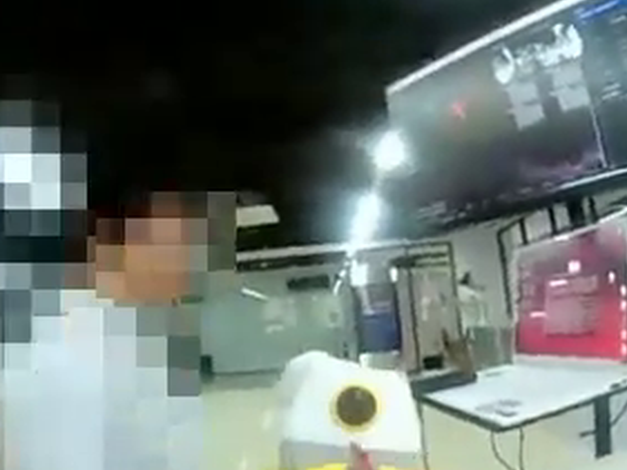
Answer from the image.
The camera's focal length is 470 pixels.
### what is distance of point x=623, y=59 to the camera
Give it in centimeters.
Point x=623, y=59 sits about 59.2 centimeters away.

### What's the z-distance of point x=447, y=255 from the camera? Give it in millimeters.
About 5626 millimeters.

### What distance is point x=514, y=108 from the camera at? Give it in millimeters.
Roughly 763 millimeters.

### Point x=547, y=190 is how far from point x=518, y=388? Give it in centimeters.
~33.2 centimeters

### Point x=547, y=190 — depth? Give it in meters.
Estimated at 0.719 meters.

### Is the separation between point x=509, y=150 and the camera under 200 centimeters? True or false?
True.

